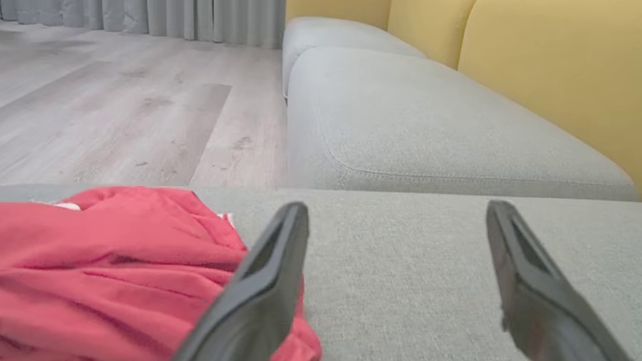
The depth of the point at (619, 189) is 0.67m.
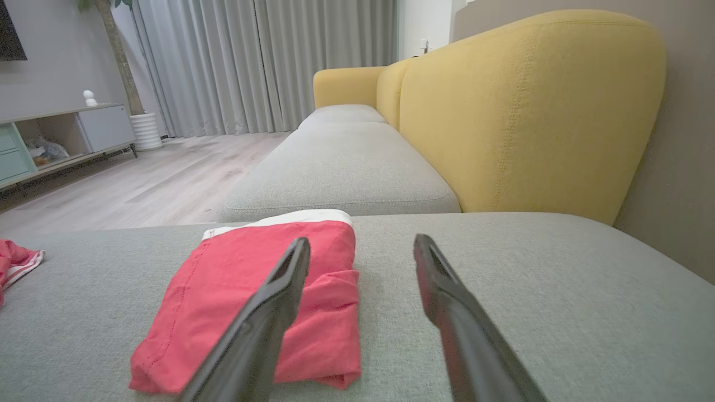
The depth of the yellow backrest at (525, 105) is 0.47m.
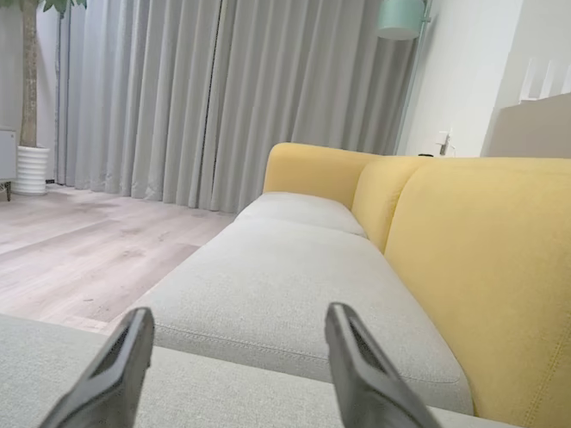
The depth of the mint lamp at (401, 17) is 3.13m.
